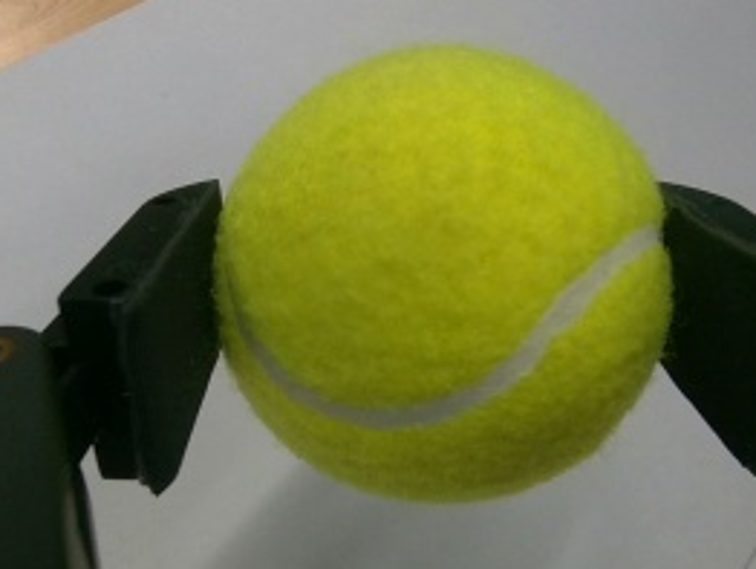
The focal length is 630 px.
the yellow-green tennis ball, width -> 5 cm.
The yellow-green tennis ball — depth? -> 6 cm.
